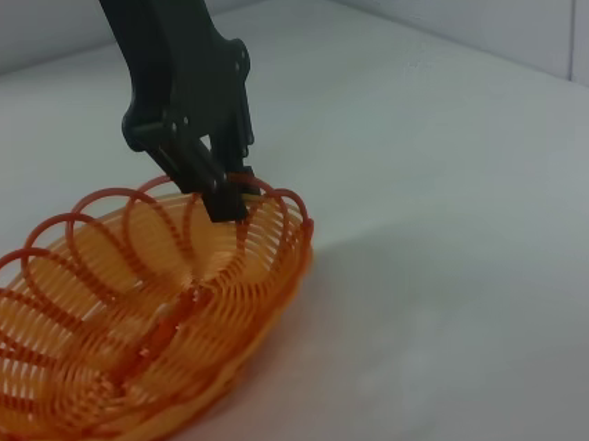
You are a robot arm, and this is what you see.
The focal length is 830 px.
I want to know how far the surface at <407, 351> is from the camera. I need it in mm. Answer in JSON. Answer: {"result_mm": 364}
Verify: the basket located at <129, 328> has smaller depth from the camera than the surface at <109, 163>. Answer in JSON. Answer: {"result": true}
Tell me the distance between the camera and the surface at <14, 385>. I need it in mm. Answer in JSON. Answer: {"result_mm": 359}
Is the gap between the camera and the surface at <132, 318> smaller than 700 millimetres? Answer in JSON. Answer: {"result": true}
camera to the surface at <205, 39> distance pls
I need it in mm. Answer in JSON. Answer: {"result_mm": 369}
